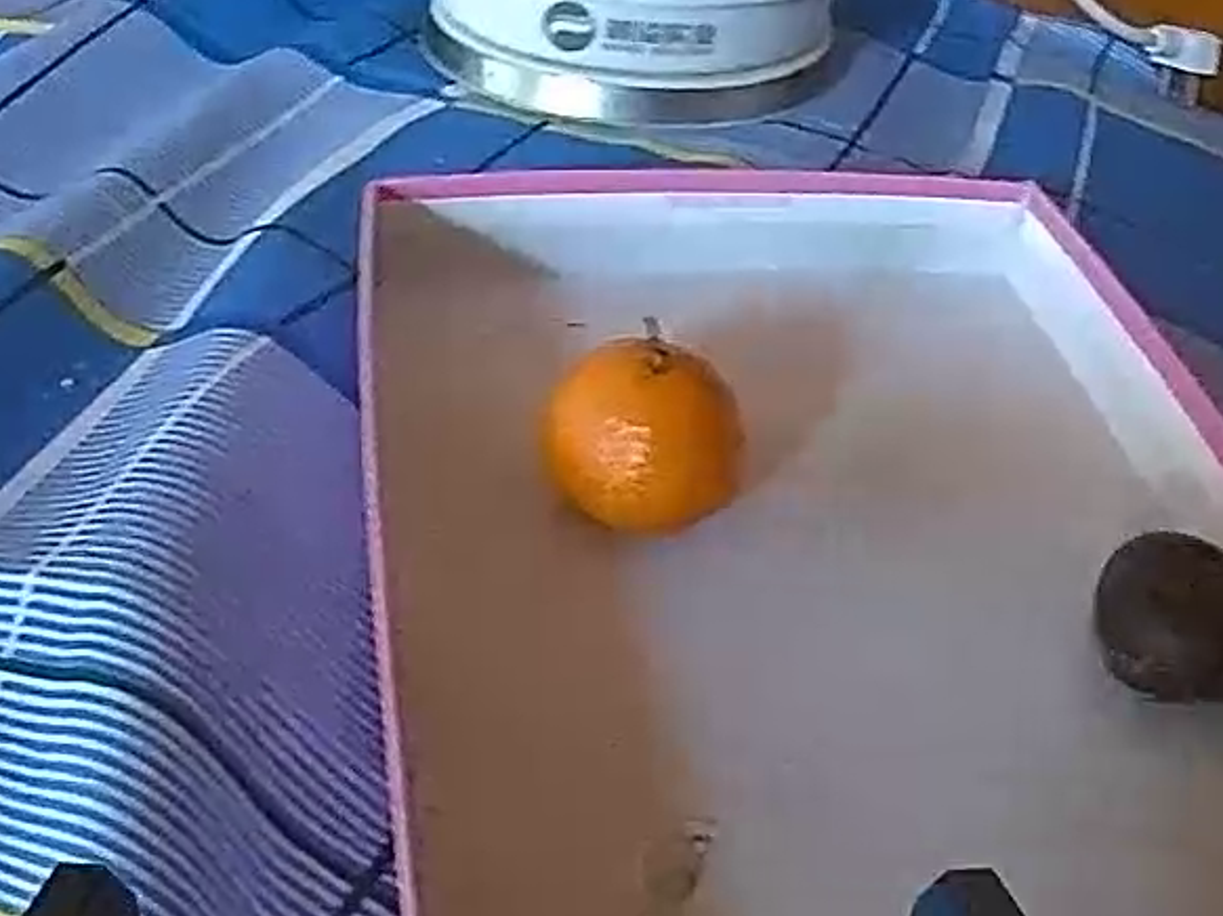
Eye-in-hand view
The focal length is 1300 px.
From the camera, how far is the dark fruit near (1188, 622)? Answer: 22.2 centimeters.
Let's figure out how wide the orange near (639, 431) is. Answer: 3.9 centimeters.
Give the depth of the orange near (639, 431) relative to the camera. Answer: 24.8 centimeters.
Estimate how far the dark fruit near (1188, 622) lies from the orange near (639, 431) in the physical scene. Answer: 11.3 centimeters.
